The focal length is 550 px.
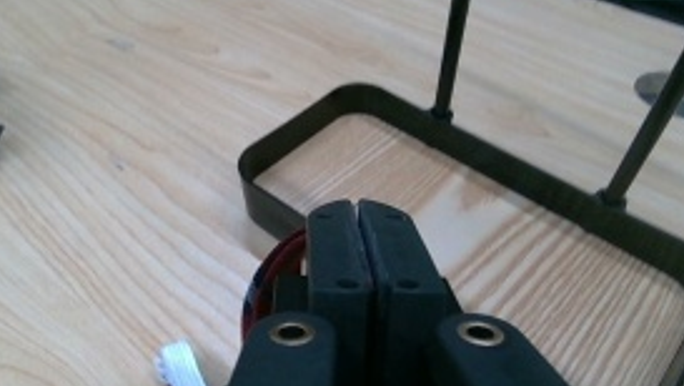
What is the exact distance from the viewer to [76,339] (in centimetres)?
22.3

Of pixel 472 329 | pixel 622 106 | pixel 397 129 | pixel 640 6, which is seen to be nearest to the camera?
pixel 472 329

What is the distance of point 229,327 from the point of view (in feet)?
0.75

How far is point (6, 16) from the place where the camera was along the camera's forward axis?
40.9 centimetres

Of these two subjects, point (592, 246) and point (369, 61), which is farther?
point (369, 61)

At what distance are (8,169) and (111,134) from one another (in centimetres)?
5.9

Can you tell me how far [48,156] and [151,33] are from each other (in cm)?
13.4

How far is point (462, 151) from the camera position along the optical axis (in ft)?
0.94

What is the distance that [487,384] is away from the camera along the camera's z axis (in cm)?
6.2

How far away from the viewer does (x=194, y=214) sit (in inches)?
10.77

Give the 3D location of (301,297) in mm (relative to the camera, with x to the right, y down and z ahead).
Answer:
(-7, 18, 93)

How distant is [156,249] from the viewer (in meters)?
0.26

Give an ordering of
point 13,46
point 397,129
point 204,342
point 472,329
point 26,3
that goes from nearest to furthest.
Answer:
point 472,329 < point 204,342 < point 397,129 < point 13,46 < point 26,3

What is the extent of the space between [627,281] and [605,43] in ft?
0.71

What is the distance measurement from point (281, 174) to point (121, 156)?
0.319 ft

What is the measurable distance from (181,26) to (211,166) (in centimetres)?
15.5

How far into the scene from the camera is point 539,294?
0.23 m

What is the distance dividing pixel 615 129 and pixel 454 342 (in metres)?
0.30

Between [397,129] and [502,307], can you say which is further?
[397,129]

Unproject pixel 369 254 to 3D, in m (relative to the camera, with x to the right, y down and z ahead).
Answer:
(0.005, 0.011, 0.094)

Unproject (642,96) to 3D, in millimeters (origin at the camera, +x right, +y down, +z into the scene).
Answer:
(188, -60, 356)

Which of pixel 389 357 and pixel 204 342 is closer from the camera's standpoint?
pixel 389 357

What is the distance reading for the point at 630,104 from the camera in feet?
1.14
